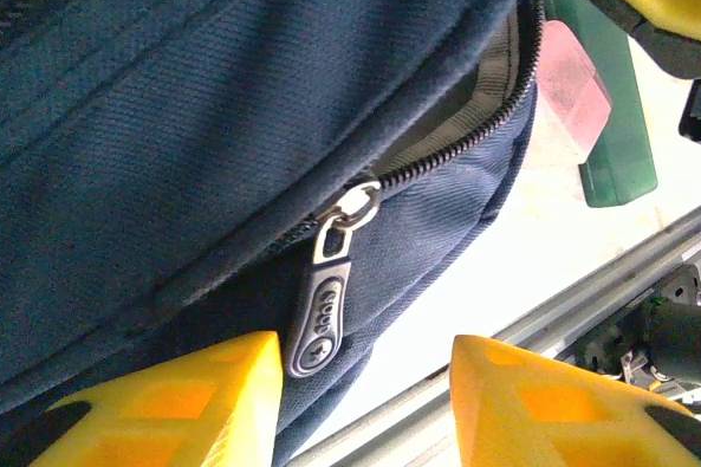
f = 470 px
Should the robot move its gripper left or right to get away from the zipper slider located at (313, 342)?
Answer: right
Name the horizontal side of the gripper, as seen in the picture, where the bag located at (221, 67) is.
Answer: left
Considering only the image's vertical axis, to reach the zipper slider located at (313, 342), which way does the bag located at (221, 67) need to move?
Answer: down
